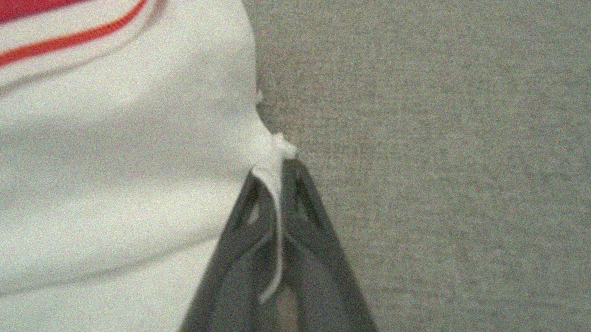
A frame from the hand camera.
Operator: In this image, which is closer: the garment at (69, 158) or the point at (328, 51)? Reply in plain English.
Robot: Of the garment at (69, 158) and the point at (328, 51), nearest the camera position is the garment at (69, 158).
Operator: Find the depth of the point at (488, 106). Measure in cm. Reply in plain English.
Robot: Looking through the camera, the point at (488, 106) is about 11.8 centimeters away.
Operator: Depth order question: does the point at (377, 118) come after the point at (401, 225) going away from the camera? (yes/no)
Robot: Yes.
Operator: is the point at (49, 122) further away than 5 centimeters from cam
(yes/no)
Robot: Yes.
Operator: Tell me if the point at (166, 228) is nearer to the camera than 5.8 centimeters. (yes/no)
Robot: No.
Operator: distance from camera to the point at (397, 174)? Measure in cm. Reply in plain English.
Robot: The range from the camera to the point at (397, 174) is 10.6 centimeters.
